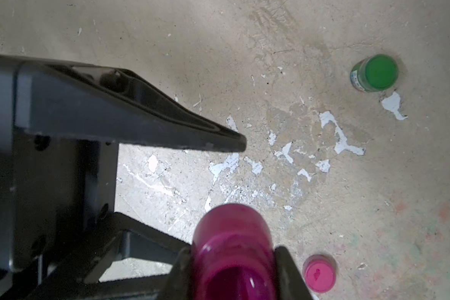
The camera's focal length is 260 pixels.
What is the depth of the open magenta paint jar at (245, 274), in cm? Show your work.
Physical span: about 2.6 cm
Edges: (192, 276), (275, 273)
Span in the image = sqrt((275 - 192)^2 + (276 - 273)^2) = 83 px
Depth = focal length * physical span / span in the image = 260 * 2.6 / 83 = 8.1 cm
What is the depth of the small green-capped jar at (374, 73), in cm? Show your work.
Physical span: about 3.3 cm
Edges: (368, 58), (381, 91)
Span in the image = sqrt((381 - 368)^2 + (91 - 58)^2) = 35 px
Depth = focal length * physical span / span in the image = 260 * 3.3 / 35 = 24.5 cm
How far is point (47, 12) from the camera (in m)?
0.299
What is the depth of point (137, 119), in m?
0.095
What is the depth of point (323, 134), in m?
0.287
